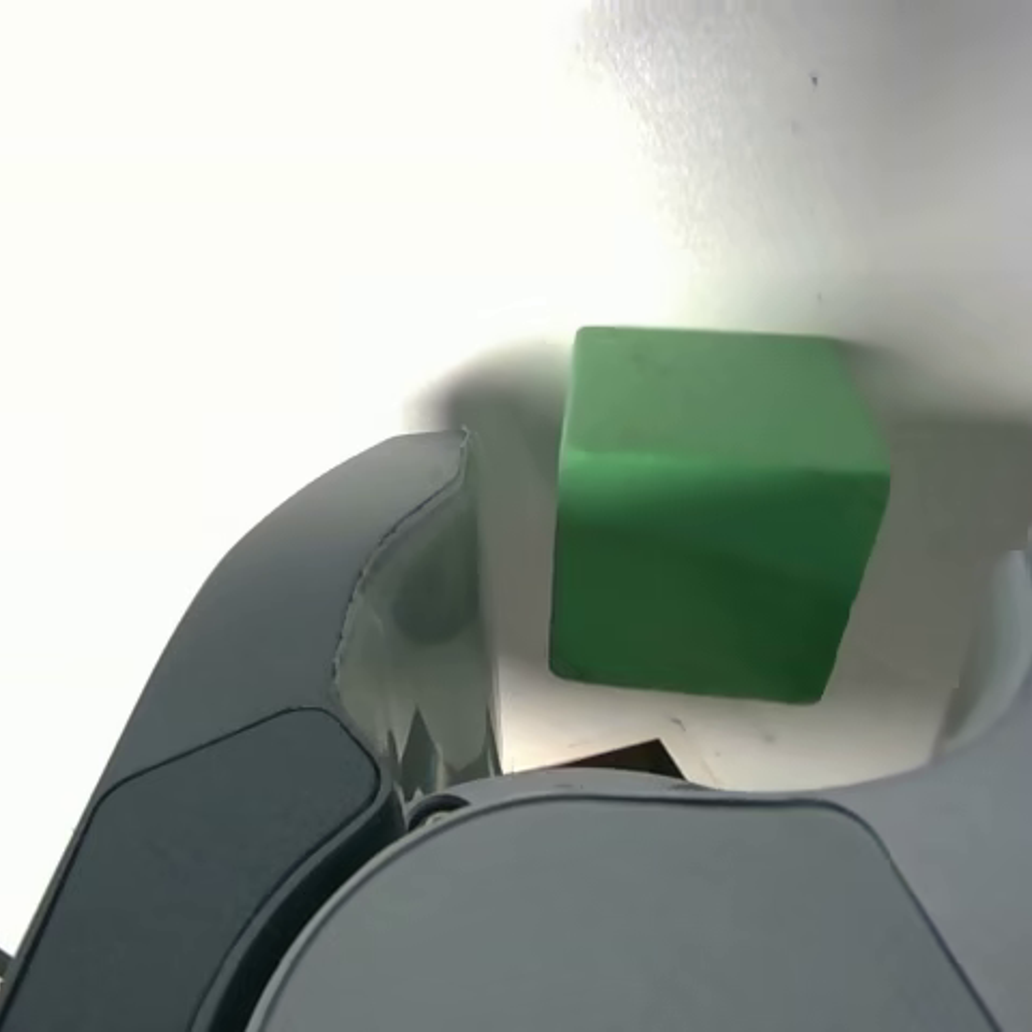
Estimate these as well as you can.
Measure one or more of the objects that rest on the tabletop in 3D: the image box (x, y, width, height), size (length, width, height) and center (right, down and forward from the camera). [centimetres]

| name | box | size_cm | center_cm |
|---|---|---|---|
| green cube | [550, 327, 340, 376] | [3.8, 3.5, 4.5] | [2.6, -0.4, 12.6] |

